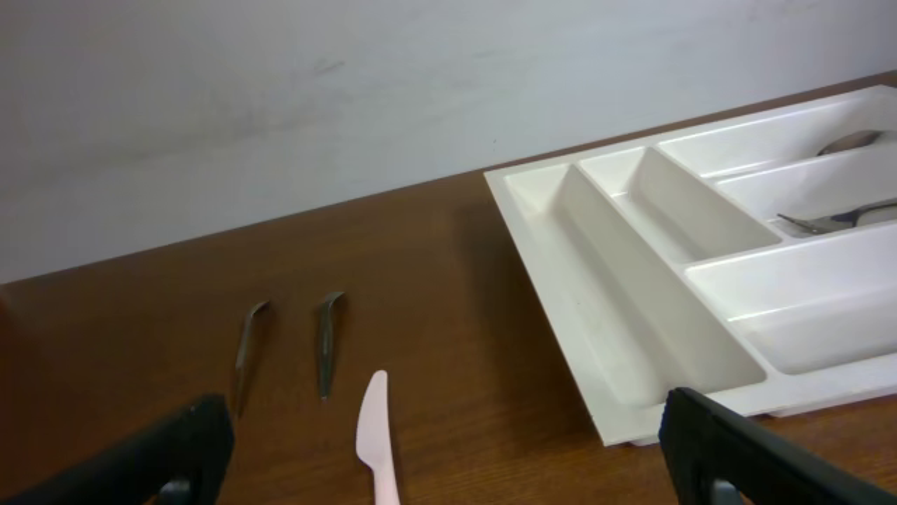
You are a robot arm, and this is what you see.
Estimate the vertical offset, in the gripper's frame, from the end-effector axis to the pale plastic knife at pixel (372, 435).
16.1 centimeters down
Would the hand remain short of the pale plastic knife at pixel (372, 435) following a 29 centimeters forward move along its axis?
No
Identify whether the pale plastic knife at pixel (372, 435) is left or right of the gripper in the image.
Left
